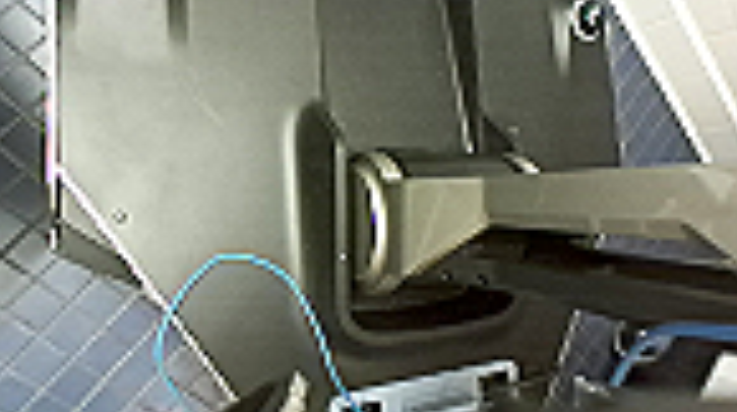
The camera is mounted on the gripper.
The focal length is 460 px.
Need depth of the spot at (617, 12) from the camera. 109.6 cm
Tell me which of the spot at (693, 48) and the spot at (398, 256) is more distant from the lens. the spot at (693, 48)
Let me know whether the spot at (719, 89) is farther from the camera than 50 cm. Return a boolean. true
I wonder if the spot at (612, 333) is further away from the camera than the spot at (277, 160). Return a boolean. true
